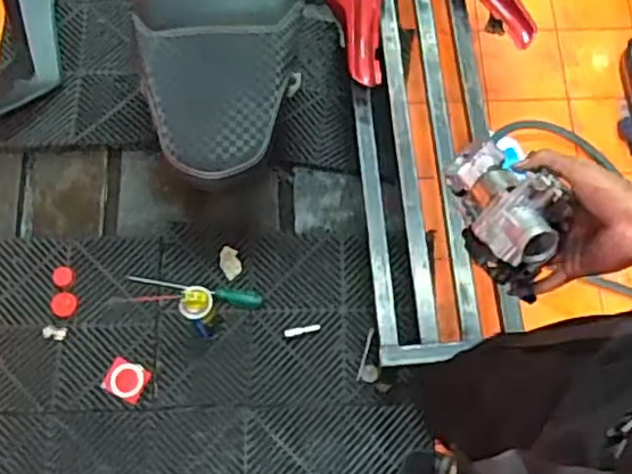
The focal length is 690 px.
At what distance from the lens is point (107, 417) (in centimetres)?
147.6

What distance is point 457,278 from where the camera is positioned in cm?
144.5

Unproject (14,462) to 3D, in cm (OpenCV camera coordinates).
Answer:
(-63.0, 47.0, 145.5)

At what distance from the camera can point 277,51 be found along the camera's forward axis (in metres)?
1.340

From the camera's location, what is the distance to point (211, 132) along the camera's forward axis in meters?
1.284

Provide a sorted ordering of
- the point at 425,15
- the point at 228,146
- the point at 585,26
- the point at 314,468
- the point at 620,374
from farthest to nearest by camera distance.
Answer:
the point at 585,26
the point at 425,15
the point at 314,468
the point at 228,146
the point at 620,374

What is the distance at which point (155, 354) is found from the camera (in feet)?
4.969

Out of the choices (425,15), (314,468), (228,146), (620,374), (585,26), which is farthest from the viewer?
(585,26)

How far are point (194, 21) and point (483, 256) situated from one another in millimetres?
917

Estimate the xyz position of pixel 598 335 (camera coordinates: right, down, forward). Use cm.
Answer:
(24.0, 8.4, 58.5)

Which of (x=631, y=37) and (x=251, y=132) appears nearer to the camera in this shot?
(x=251, y=132)

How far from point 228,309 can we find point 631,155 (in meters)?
1.053

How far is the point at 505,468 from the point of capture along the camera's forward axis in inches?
19.65

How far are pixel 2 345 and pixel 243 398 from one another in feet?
1.777

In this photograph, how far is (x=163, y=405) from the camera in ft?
4.853

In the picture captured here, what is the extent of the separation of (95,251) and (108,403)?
0.340m

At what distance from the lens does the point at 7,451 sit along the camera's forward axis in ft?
4.792

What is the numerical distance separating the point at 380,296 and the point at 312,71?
24.77 inches

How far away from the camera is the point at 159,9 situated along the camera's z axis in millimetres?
1352

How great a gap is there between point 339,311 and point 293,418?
0.827ft

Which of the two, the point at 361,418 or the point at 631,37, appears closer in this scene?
the point at 361,418

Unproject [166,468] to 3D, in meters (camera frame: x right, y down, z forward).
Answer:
(-0.310, 0.482, 1.446)

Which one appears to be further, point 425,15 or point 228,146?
point 425,15
